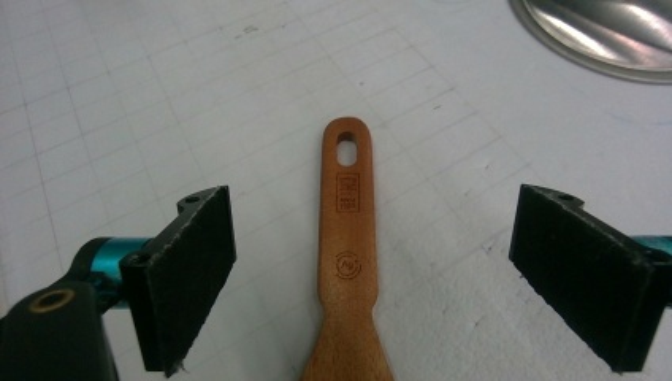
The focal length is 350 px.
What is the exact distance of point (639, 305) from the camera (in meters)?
0.06

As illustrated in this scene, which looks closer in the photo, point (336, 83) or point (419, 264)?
point (419, 264)

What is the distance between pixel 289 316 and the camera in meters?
0.14

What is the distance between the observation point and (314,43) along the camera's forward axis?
213mm

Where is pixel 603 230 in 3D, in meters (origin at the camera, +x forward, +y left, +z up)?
(0.070, -0.055, -0.008)

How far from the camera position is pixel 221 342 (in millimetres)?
138

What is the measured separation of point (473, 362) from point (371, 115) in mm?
125

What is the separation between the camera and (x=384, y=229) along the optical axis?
15.8cm

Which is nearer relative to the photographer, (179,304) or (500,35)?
(179,304)

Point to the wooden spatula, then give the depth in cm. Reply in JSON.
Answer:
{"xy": [346, 245], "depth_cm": 14.5}

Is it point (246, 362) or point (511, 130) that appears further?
point (511, 130)

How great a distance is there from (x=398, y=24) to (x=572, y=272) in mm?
189

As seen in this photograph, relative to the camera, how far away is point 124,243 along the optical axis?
7.1 cm

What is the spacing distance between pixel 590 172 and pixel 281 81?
0.17 metres

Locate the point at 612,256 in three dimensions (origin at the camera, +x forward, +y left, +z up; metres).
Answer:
(0.067, -0.054, -0.013)

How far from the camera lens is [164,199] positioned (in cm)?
16.7

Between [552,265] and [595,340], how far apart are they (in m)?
0.02

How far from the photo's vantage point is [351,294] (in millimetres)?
136
